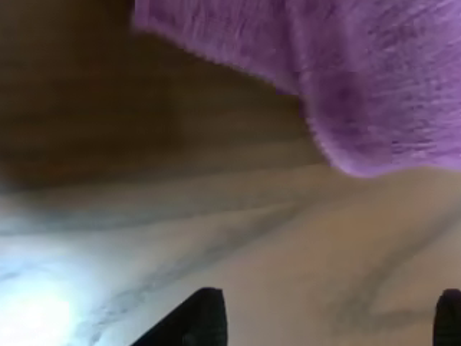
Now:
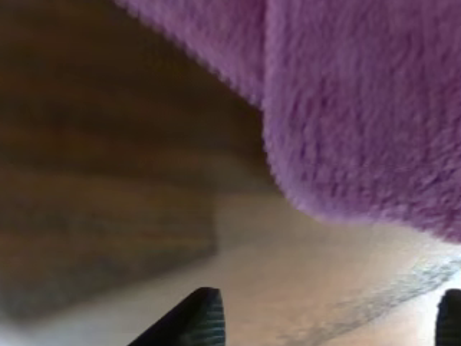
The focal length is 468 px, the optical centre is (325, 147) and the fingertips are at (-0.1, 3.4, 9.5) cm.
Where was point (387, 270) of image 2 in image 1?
[438, 199]
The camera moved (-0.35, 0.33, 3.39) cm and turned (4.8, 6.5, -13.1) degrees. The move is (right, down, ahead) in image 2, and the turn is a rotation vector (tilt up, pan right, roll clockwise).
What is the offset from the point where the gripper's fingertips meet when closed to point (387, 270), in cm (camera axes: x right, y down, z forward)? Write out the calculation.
In image 1: (438, 199)
Lens distortion: small
Without the rotation = (438, 199) rotated by (-4.8, -6.5, 13.1) degrees = (366, 256)
Parallax in x = 366 - 387 = -21 px
Pixels from centre = 366 - 325 = 41 px
Depth = (focal length * move right - pixels from centre * move ahead) / parallax = (468 * (-0.35) - 41 * 3.39) / (-21) = (-163.8 - 138.99) / (-21) = -302.79 / (-21) = 14.4 cm
Right of the camera = (x - centre x) * depth / focal length = (387 - 325) * 14.4 / 468 = 1.9 cm
Down from the camera = (y - centre y) * depth / focal length = (270 - 147) * 14.4 / 468 = 3.8 cm
From the fingertips = (right, down, depth) - fingertips = (1.9, 3.8, 14.4) - (-0.1, 3.4, 9.5) = (2.0, 0.4, 4.9) cm
Between the fingers? no
